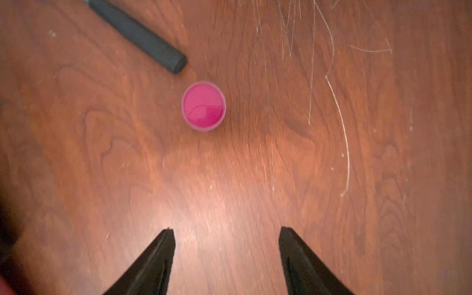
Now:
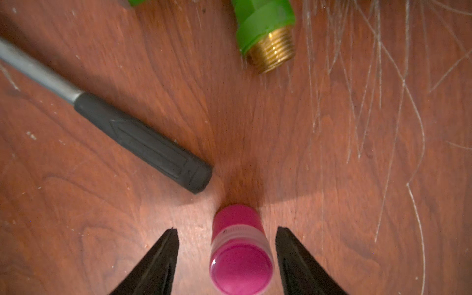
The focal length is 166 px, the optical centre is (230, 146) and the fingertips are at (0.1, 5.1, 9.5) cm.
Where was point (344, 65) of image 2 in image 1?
out of view
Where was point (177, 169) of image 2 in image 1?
[160, 51]
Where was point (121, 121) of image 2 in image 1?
[121, 16]
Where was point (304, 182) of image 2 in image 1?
[254, 72]
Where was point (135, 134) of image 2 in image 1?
[131, 25]
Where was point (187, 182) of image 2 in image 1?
[166, 60]
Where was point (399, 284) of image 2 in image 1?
[331, 160]
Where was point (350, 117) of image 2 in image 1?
[281, 25]
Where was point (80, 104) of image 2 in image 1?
[92, 2]
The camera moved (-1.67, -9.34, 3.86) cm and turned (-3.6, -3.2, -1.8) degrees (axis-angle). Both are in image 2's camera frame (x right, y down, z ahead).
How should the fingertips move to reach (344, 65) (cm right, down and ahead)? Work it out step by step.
In image 1: out of view, so can't triangulate
Depth by eye ~ 9.6 cm
Right of the camera ~ 6.6 cm
Down from the camera ~ -4.4 cm
From the fingertips = (right, down, depth) - fingertips = (6.6, -4.4, 9.6) - (0.1, 5.1, 9.5) = (6.5, -9.5, 0.1) cm
Between the fingers? no
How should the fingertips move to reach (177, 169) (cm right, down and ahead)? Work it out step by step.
In image 1: (160, 51)
Lens distortion: small, but non-square pixels can throw off triangulation
Depth by eye ~ 9.4 cm
Right of the camera = (x - centre x) * depth / focal length = (177 - 230) * 9.4 / 166 = -3.0 cm
Down from the camera = (y - centre y) * depth / focal length = (169 - 146) * 9.4 / 166 = 1.3 cm
From the fingertips = (right, down, depth) - fingertips = (-3.0, 1.3, 9.4) - (0.1, 5.1, 9.5) = (-3.1, -3.8, -0.1) cm
Between the fingers? no
